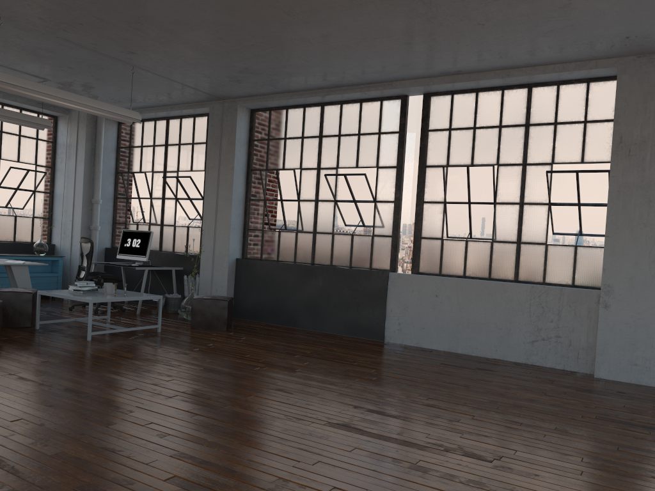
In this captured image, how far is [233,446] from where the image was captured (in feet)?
10.5

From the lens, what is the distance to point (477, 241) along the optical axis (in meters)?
6.78

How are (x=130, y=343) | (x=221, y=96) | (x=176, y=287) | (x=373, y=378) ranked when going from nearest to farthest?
(x=373, y=378), (x=130, y=343), (x=221, y=96), (x=176, y=287)

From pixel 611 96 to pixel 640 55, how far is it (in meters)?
0.51

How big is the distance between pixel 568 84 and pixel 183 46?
14.0ft

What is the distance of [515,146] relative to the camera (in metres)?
6.57

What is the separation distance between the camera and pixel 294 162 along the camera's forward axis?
820 centimetres

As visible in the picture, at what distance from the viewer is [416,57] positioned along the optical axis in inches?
241

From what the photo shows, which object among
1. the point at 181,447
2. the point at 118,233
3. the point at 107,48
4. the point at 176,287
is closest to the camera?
the point at 181,447

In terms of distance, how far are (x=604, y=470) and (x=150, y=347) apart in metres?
4.35

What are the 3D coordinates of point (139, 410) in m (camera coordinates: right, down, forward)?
(-1.25, 0.99, 3.76)

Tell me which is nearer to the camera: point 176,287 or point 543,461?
point 543,461

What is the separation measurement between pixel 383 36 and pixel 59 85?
521cm

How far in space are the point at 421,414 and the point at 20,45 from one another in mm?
6072

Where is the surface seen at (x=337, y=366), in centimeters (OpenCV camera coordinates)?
(10, 103, 555)

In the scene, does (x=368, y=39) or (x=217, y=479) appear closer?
(x=217, y=479)

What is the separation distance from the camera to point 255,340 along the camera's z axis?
674cm

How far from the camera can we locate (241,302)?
847cm

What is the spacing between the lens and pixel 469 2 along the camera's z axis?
4.71 metres

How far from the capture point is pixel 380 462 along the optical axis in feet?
10.2

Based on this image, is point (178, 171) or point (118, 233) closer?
point (178, 171)

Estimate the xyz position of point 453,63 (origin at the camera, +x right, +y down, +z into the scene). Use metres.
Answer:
(1.39, -2.17, 6.23)

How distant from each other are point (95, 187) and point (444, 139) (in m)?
6.10
